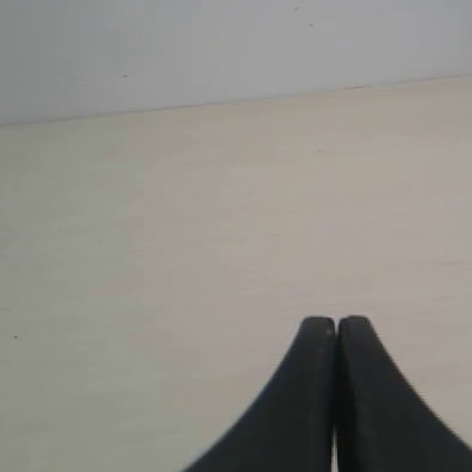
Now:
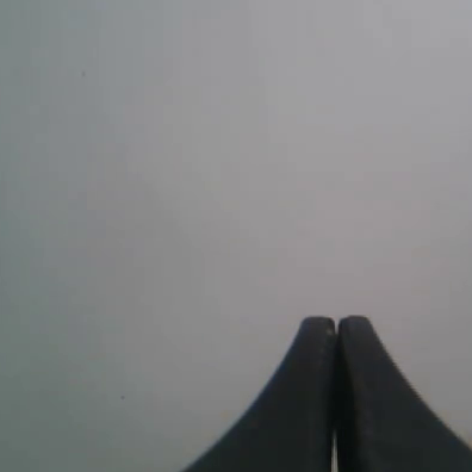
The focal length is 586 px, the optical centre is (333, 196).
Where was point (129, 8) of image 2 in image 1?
out of view
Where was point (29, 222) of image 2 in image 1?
out of view
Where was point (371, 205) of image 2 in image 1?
out of view
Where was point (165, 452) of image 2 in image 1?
[51, 44]
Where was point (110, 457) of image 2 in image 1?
out of view
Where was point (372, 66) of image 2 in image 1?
out of view
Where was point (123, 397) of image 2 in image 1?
out of view
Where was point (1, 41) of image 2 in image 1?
out of view
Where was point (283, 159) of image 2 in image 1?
out of view
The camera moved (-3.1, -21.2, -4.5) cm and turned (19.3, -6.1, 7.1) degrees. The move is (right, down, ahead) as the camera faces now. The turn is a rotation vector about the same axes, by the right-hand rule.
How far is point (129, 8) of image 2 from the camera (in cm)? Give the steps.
Match in image 1: out of view, so can't triangulate
Depth ≈ 53.9 cm
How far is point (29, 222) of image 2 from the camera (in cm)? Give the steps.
Match in image 1: out of view, so can't triangulate
Depth ≈ 59.7 cm
